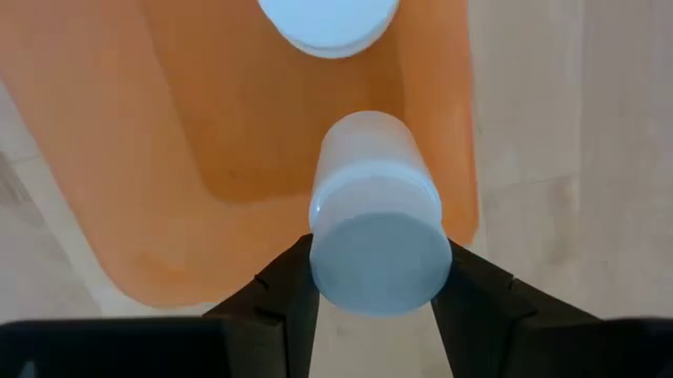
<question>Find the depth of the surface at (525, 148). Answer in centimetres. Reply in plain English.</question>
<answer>Approximately 15.8 centimeters.</answer>
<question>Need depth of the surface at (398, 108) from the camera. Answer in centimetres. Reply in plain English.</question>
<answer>That's 15.3 centimeters.</answer>
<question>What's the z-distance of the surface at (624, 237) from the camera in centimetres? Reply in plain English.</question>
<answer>It's roughly 17.3 centimeters from the lens.</answer>
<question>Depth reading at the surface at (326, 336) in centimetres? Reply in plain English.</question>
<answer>20.7 centimeters, roughly.</answer>
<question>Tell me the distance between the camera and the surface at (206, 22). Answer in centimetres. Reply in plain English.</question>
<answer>Roughly 14.2 centimeters from the viewpoint.</answer>
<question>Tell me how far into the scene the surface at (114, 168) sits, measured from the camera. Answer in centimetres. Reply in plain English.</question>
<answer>17.0 centimeters, roughly.</answer>
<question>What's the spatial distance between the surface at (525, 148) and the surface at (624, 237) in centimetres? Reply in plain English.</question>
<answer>Straight line: 7.6 centimeters.</answer>
